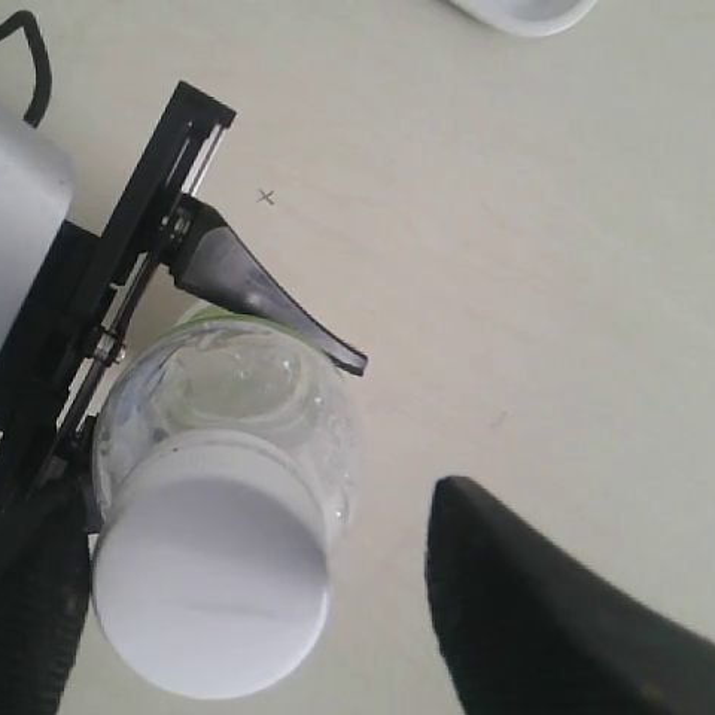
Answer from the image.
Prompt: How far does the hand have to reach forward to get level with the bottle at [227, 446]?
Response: 1.1 centimetres

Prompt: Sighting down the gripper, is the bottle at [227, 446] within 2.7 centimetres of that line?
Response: yes

